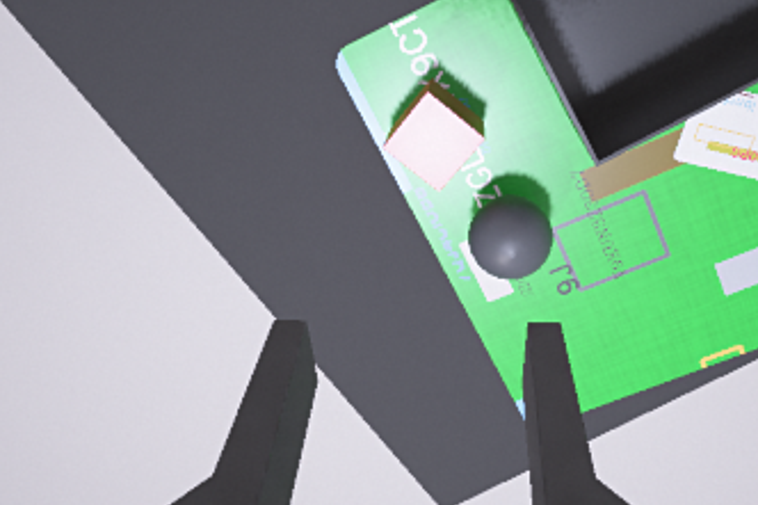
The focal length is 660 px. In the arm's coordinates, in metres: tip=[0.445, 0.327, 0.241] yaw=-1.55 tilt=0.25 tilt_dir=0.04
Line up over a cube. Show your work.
Cube: at (434, 135)
Where the gripper would land: (451, 93)
Offset right in the image ≈ -0.008 m
Offset up in the image ≈ -0.017 m
Image right, in the arm's axes = (cos(yaw), sin(yaw)) = (cos(-1.55), sin(-1.55)) = (0.021, -1.000)
Image up, in the arm's axes = (-sin(yaw), cos(yaw)) = (1.000, 0.021)
Move = offset right × image right + offset up × image up = -0.008 × (0.021, -1.000) + (-0.017) × (1.000, 0.021) = (-0.017, 0.008) m
Target = tip + move = (0.445, 0.327) + (-0.017, 0.008) = (0.428, 0.335) m
Distance to move = √((-0.017)² + 0.008²) = 0.019 m
Lined up already (within 0.02 m)? 0.019 < 0.02, so yes
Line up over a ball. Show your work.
Ball: at (510, 236)
Where the gripper would land: (451, 93)
Offset right in the image ≈ 0.038 m
Offset up in the image ≈ -0.078 m
Image right, in the arm's axes = (cos(yaw), sin(yaw)) = (cos(-1.55), sin(-1.55)) = (0.021, -1.000)
Image up, in the arm's axes = (-sin(yaw), cos(yaw)) = (1.000, 0.021)
Move = offset right × image right + offset up × image up = 0.038 × (0.021, -1.000) + (-0.078) × (1.000, 0.021) = (-0.077, -0.040) m
Target = tip + move = (0.445, 0.327) + (-0.077, -0.040) = (0.368, 0.287) m
Distance to move = √((-0.077)² + (-0.040)²) = 0.087 m
Lined up already (within 0.02 m)? 0.087 ≥ 0.02, so no
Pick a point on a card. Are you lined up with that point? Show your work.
Card: at (750, 138)
Where the gripper would land: (451, 93)
Offset right in the image ≈ 0.199 m
Offset up in the image ≈ -0.028 m
Image right, in the arm's axes = (cos(yaw), sin(yaw)) = (cos(-1.55), sin(-1.55)) = (0.021, -1.000)
Image up, in the arm's axes = (-sin(yaw), cos(yaw)) = (1.000, 0.021)
Move = offset right × image right + offset up × image up = 0.199 × (0.021, -1.000) + (-0.028) × (1.000, 0.021) = (-0.024, -0.200) m
Target = tip + move = (0.445, 0.327) + (-0.024, -0.200) = (0.421, 0.127) m
Distance to move = √((-0.024)² + (-0.200)²) = 0.201 m
Lined up (within 0.02 m)? 0.201 ≥ 0.02, so no
